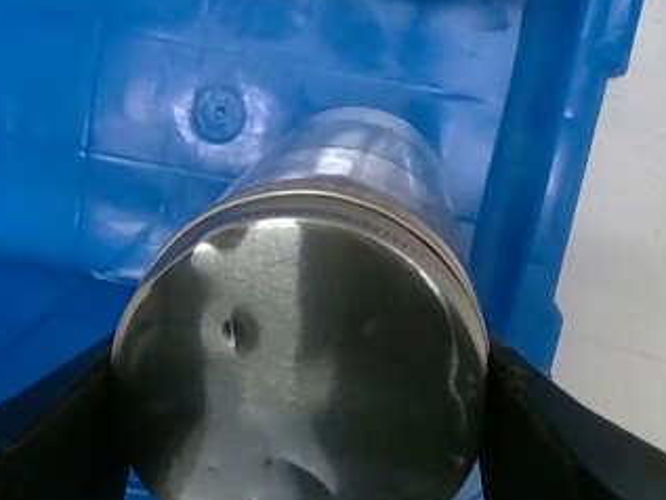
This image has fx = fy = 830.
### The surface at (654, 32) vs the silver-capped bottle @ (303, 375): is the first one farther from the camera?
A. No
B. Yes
B

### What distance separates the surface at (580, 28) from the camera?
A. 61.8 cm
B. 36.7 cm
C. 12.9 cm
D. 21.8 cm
D

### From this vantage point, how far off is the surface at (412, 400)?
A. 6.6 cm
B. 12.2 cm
B

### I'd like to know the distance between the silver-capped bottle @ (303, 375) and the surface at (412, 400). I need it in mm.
17 mm

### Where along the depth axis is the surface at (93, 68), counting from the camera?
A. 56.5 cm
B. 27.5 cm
B

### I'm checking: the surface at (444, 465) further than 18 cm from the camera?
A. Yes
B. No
B

